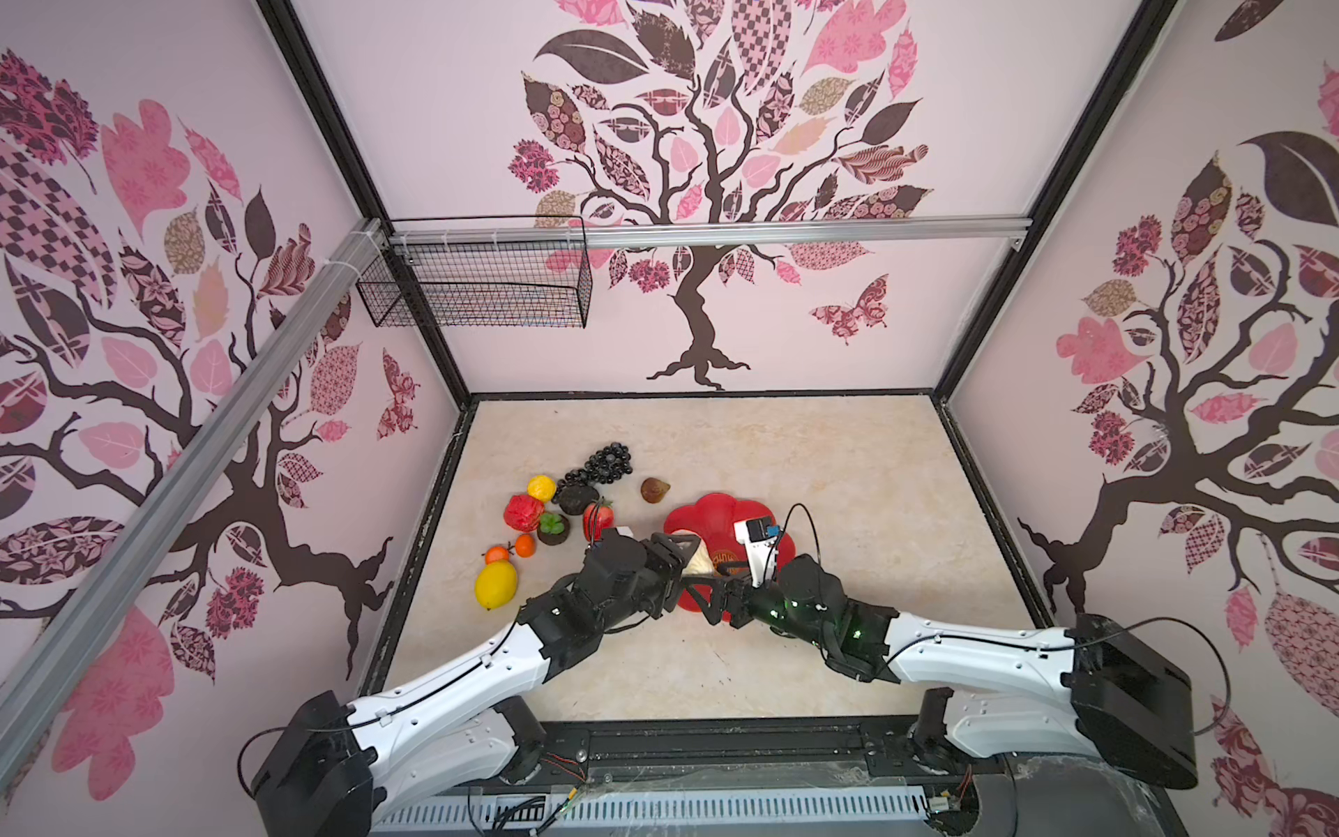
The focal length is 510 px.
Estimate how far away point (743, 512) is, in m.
0.995
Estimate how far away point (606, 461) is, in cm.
104.5
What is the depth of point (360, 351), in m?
0.885
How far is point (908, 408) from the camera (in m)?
1.224
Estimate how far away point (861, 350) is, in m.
1.195
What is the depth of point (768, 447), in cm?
113.8
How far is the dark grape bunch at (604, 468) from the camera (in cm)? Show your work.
Real size ≈ 12.8 cm
Edge pixels: (578, 484), (630, 452)
Size in pixels = √((630 − 578)² + (484 − 452)²) = 61 px
Depth = focal length × real size ÷ size in pixels = 510 × 12.8 ÷ 61 = 107.0 cm
